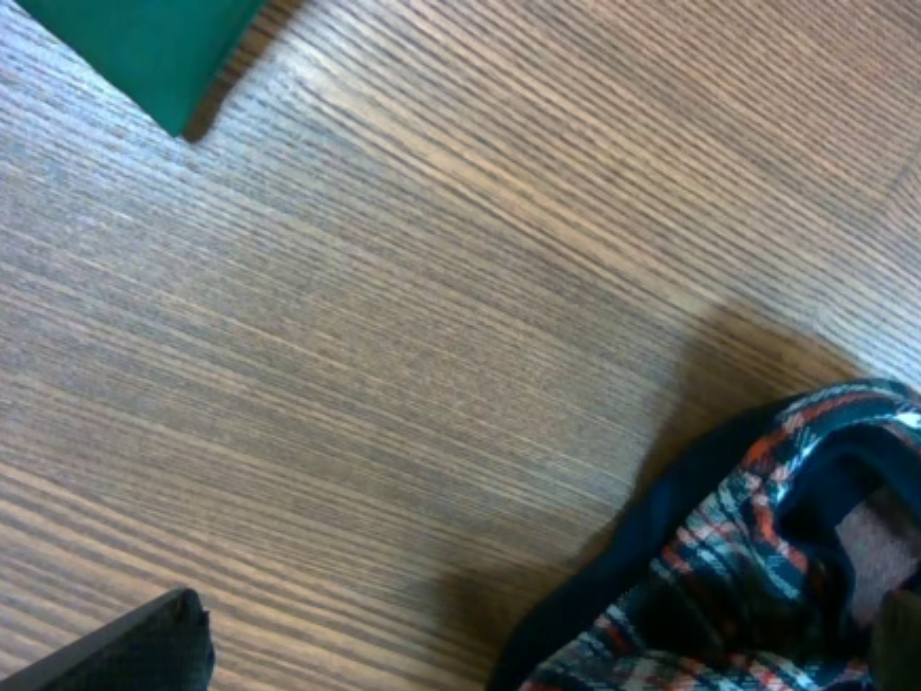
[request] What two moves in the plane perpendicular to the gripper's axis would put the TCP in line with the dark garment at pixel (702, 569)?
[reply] Move the gripper 5 cm right and 6 cm down.
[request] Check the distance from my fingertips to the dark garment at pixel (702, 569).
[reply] 11 cm.
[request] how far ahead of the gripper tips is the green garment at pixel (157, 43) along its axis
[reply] 9 cm or so.
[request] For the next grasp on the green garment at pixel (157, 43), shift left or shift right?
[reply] Left for the green garment at pixel (157, 43).
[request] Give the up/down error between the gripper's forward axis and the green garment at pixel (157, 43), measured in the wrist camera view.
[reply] Roughly 7 cm up.
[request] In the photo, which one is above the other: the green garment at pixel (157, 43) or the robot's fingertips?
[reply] In the photo, the green garment at pixel (157, 43) is above the robot's fingertips.
